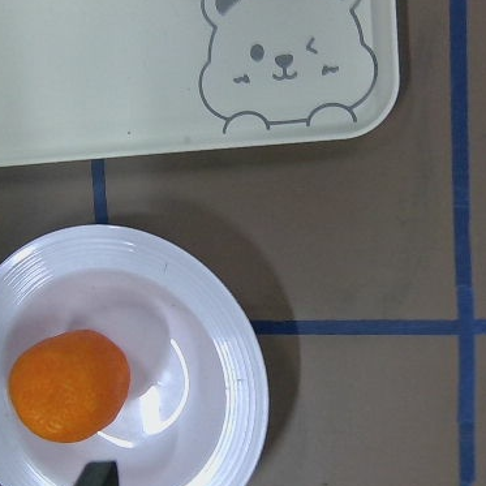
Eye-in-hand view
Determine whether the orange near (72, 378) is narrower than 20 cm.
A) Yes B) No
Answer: A) Yes
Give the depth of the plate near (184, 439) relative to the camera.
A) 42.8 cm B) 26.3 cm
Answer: A) 42.8 cm
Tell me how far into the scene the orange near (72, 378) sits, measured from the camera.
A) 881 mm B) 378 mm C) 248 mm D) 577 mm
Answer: B) 378 mm
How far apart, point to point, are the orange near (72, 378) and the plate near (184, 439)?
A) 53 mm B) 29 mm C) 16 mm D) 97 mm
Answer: D) 97 mm
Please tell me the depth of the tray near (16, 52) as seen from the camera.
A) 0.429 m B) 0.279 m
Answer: A) 0.429 m
